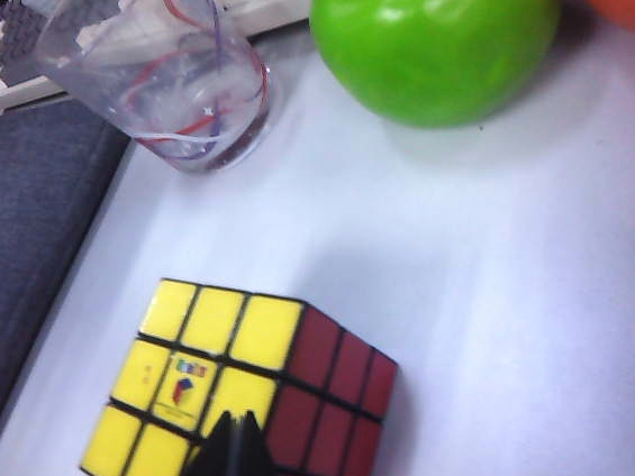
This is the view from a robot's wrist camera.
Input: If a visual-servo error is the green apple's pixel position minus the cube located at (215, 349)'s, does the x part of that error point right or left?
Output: right
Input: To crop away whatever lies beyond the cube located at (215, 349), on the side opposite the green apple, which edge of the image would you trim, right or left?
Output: left
